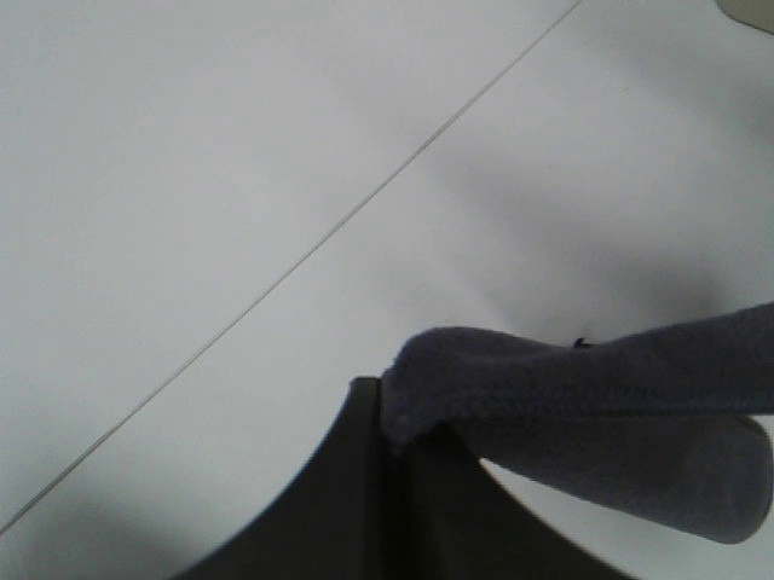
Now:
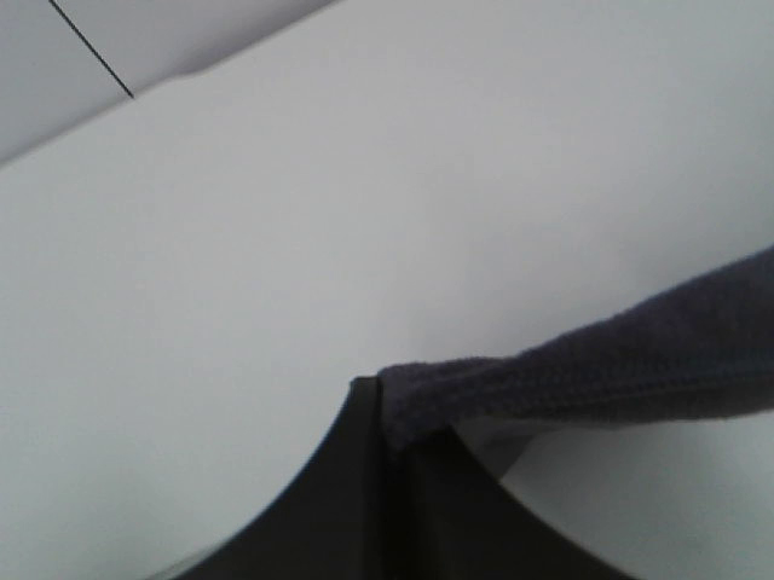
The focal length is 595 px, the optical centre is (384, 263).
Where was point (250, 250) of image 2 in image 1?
[80, 178]
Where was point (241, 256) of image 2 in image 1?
[73, 186]
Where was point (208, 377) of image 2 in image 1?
[72, 296]
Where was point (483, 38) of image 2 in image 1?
out of view
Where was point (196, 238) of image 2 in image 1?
[27, 179]
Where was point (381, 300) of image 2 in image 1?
[203, 195]
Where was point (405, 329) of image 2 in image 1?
[227, 214]
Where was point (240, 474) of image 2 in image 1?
[119, 362]
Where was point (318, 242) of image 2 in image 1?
[139, 157]
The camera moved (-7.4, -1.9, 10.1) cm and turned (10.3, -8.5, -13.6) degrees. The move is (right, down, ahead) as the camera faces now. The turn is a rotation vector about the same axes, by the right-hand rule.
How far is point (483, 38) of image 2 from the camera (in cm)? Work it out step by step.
Match in image 1: out of view, so can't triangulate
Depth ≈ 61.7 cm
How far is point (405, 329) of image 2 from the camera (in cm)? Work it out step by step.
Match in image 1: (227, 214)
Lens distortion: small
Corrected for the turn = (227, 214) rotated by (-10.3, 8.5, 13.6) degrees = (321, 296)
Shift in x = 321 − 405 = -84 px
Pixels from centre = 321 − 384 = -63 px
Depth = (focal length × move right − pixels from centre × move ahead) ÷ shift = (595 × (-7.4) − (-63) × 10.1) ÷ (-84) = (-4403 − (-636.3)) ÷ (-84) = -3766.7 ÷ (-84) = 44.8 cm
